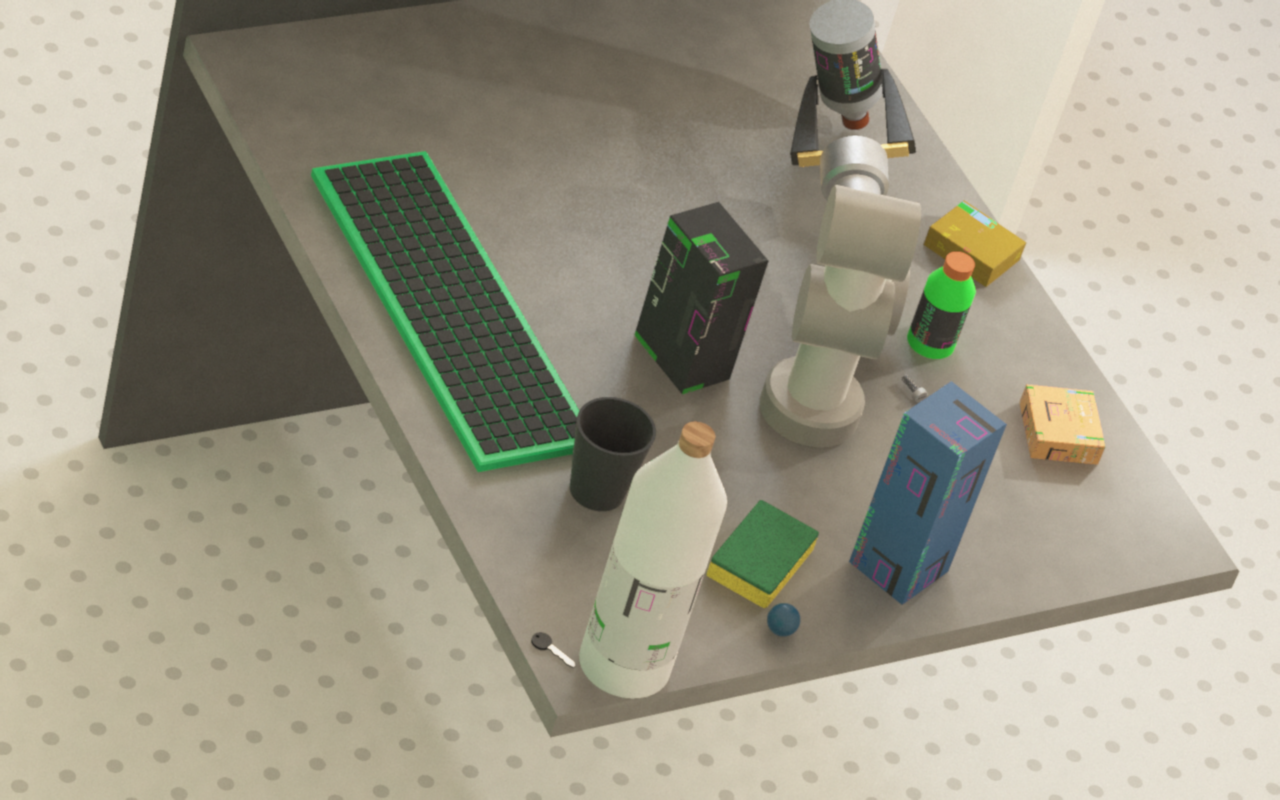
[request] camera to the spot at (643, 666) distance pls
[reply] Along the camera's viewing axis, the spot at (643, 666) is 12.4 feet out.
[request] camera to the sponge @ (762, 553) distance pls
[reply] Along the camera's viewing axis, the sponge @ (762, 553) is 13.0 feet out.
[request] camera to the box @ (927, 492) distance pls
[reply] Along the camera's viewing axis, the box @ (927, 492) is 12.7 feet out.
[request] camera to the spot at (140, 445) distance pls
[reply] Along the camera's viewing axis, the spot at (140, 445) is 15.7 feet out.
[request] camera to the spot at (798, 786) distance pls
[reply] Along the camera's viewing axis, the spot at (798, 786) is 15.2 feet out.
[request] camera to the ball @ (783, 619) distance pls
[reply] Along the camera's viewing axis, the ball @ (783, 619) is 12.8 feet out.
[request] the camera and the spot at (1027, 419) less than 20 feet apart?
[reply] Yep
